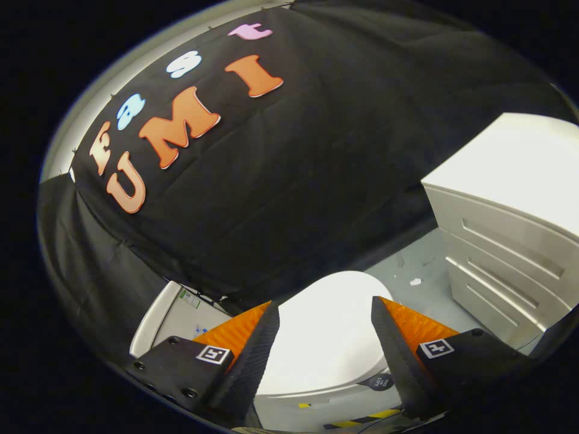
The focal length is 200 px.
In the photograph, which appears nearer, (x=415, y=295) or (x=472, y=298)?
(x=472, y=298)

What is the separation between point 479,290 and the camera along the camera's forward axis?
0.864 feet

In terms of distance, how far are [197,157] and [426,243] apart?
4.100 feet

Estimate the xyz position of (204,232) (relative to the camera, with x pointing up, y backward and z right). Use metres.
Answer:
(-0.085, -0.956, -0.442)

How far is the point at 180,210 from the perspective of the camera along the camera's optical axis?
0.900 m

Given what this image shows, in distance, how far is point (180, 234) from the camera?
0.959 meters

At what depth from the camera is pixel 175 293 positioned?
0.476 metres

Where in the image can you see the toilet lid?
(323,338)

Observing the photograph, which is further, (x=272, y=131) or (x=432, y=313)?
(x=272, y=131)

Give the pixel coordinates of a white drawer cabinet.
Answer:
[511, 252]

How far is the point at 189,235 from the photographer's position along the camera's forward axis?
963 mm

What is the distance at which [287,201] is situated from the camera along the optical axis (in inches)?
35.59

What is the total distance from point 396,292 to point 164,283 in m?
1.272

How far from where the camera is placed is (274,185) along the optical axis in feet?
2.865

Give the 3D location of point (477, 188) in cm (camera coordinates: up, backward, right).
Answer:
(5.1, -17.7, 25.5)

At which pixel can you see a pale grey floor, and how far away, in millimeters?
(415,283), 709 millimeters

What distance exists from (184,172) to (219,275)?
0.688 m

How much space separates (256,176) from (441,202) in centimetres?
73.6

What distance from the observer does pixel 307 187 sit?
0.881 metres

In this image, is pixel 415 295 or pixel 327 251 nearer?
pixel 415 295
